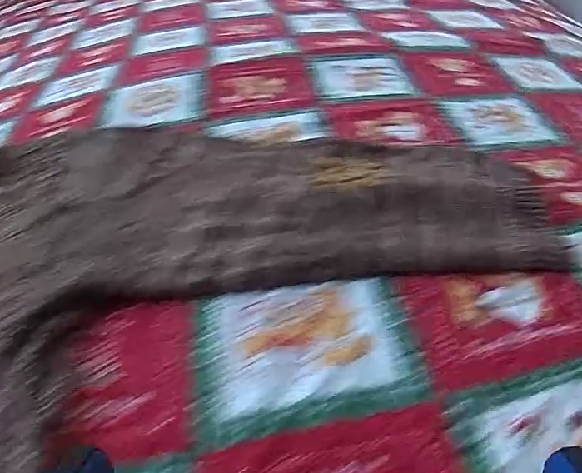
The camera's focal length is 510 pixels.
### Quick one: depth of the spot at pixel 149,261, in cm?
about 24.6 cm

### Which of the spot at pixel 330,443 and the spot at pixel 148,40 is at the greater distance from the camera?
the spot at pixel 148,40

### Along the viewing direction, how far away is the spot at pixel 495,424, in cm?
about 17.4 cm

